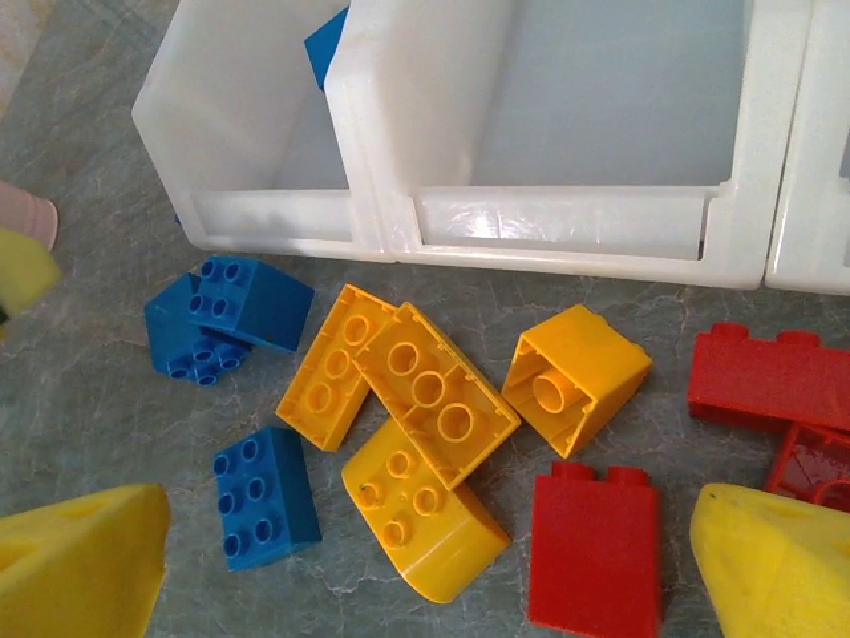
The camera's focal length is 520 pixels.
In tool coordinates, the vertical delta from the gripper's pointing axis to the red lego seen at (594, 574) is 4.7 cm down.
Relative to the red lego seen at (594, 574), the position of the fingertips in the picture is higher.
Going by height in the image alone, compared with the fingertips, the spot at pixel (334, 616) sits lower.
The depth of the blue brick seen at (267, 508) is 20.1 cm.
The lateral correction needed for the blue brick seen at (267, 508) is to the left.
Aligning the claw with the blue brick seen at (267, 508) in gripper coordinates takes 6.4 cm left and 8.3 cm down.
